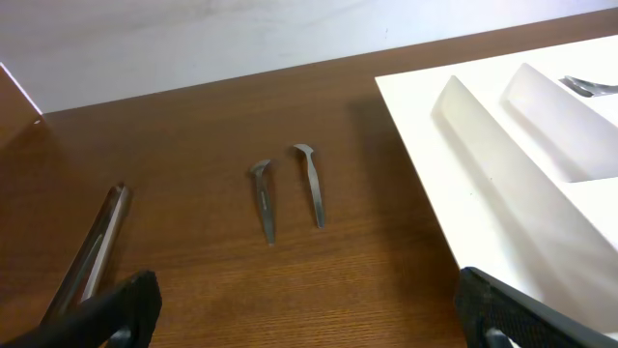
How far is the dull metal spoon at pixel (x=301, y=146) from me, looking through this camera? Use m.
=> Around 0.389 metres
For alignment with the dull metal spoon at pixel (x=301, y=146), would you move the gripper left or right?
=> Left
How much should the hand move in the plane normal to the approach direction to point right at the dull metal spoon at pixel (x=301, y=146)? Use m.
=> 0.011 metres to the left, 0.067 metres down
